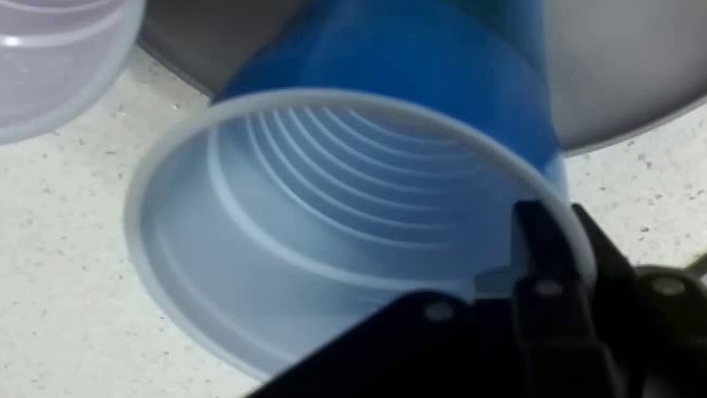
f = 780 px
> how far away is point 487,5 from the camera in this shot
Measure in inches. Answer in a sentence.
The camera is 6.9 inches from point 487,5.
> how far away is point 108,376 from the camera in this shot
Measure in inches. Answer in a sentence.
The camera is 15.6 inches from point 108,376.
> how far away is point 470,64 from the camera in this shot
Measure in inches. Answer in a sentence.
The camera is 5.8 inches from point 470,64.
> how far away is point 401,109 from the camera in this shot
Measure in inches. Answer in a sentence.
The camera is 5.0 inches from point 401,109.
> how far away is point 339,90 from the camera in this shot
Measure in inches. Answer in a sentence.
The camera is 5.0 inches from point 339,90.
> how far away is point 217,321 from the camera in this shot
Measure in inches. Answer in a sentence.
The camera is 7.0 inches from point 217,321.
